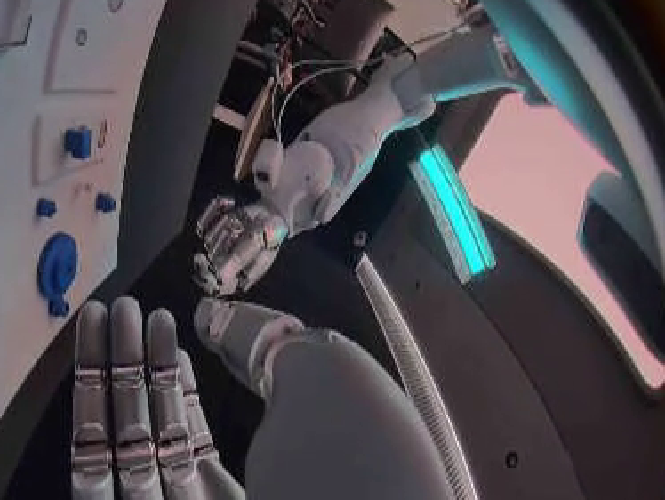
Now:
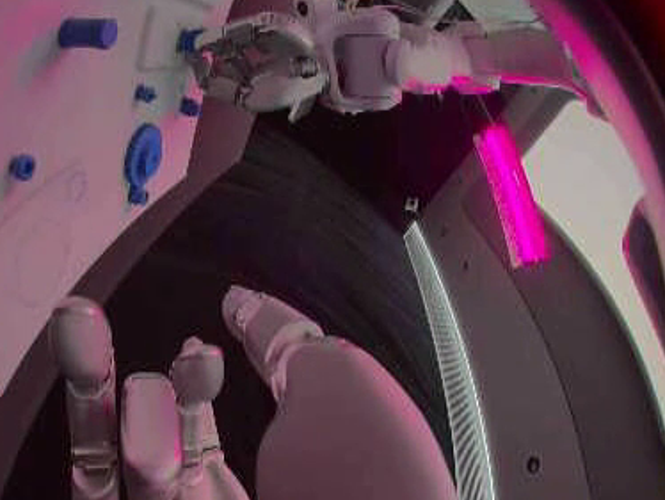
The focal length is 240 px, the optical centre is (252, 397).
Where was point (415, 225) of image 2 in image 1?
[365, 257]
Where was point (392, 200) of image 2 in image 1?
[339, 239]
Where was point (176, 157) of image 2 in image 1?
[97, 257]
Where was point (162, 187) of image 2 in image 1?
[87, 290]
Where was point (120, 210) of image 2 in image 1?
[41, 328]
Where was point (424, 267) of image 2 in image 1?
[376, 296]
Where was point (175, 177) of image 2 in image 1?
[102, 274]
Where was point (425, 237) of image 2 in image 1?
[376, 266]
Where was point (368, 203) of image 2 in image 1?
[317, 245]
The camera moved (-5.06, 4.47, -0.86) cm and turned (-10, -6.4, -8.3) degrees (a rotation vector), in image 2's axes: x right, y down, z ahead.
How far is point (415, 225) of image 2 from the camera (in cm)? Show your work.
Match in image 1: (365, 257)
Lens distortion: too large to triangulate
Depth by eye ≈ 202.3 cm
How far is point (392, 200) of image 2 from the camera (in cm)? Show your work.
Match in image 1: (339, 239)
Lens distortion: too large to triangulate
Depth by eye ≈ 203.3 cm
